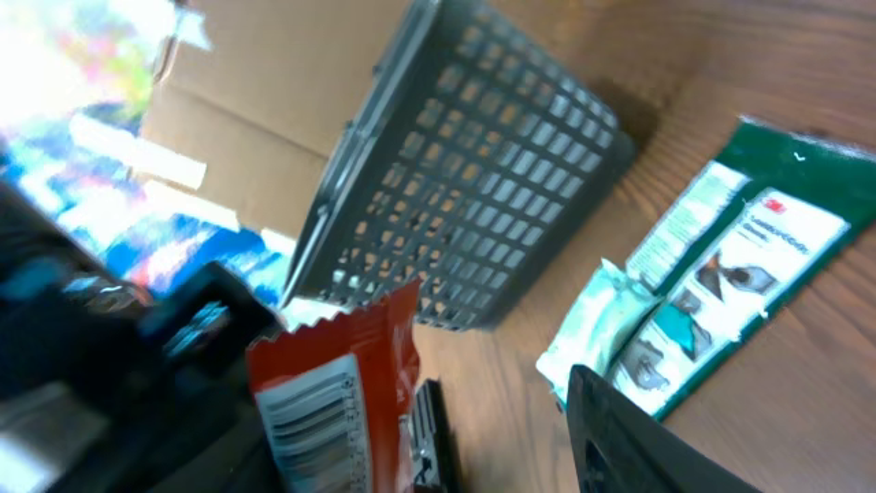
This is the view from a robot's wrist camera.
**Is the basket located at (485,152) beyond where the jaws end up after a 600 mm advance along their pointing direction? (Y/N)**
N.

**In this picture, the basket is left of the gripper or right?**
right

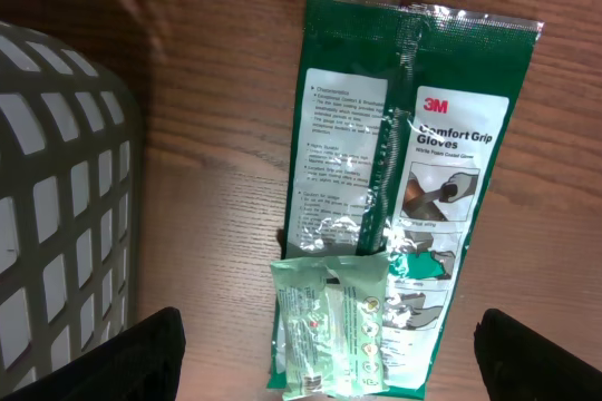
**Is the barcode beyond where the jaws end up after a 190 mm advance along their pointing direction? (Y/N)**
N.

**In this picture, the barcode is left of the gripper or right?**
left

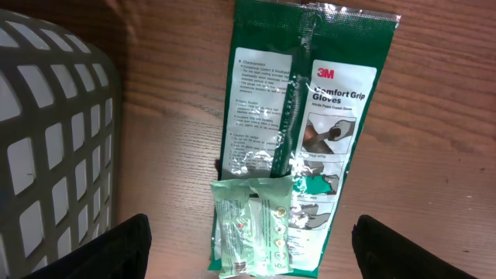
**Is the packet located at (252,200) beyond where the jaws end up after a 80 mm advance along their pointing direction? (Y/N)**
Y.

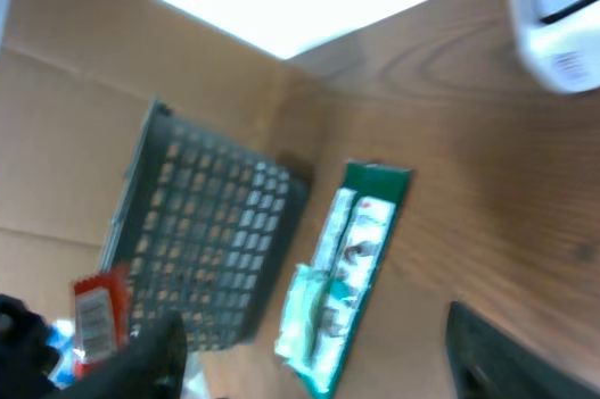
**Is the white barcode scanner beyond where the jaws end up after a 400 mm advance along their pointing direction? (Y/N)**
N.

